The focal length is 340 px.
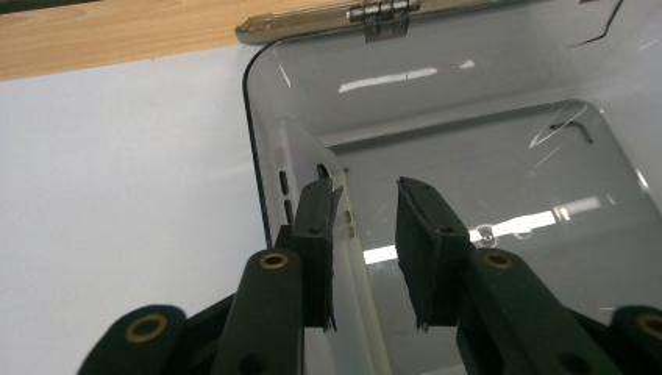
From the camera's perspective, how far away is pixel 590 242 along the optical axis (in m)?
0.201

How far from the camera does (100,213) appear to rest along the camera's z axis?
214 millimetres

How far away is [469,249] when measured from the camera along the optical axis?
0.245ft

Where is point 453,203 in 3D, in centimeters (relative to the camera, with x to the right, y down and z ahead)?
(7.8, 1.1, 21.1)

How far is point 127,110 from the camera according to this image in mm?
241

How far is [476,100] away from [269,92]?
0.159m

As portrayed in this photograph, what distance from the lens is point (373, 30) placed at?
0.469 ft

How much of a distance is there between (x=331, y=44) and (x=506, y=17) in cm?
8.5

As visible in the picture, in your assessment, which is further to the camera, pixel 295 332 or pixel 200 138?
pixel 200 138

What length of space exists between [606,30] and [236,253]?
238 mm

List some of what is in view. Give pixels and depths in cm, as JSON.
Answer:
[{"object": "metal hinge", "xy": [380, 16], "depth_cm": 14.0}]

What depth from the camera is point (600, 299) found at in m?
0.190

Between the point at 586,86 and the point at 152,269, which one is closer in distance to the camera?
the point at 152,269

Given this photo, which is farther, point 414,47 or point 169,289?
point 169,289

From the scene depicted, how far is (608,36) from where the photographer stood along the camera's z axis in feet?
0.602

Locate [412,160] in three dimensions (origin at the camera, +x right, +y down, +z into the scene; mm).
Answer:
(55, -18, 223)

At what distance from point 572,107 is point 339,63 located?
182mm

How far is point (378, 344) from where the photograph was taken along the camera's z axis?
0.600ft
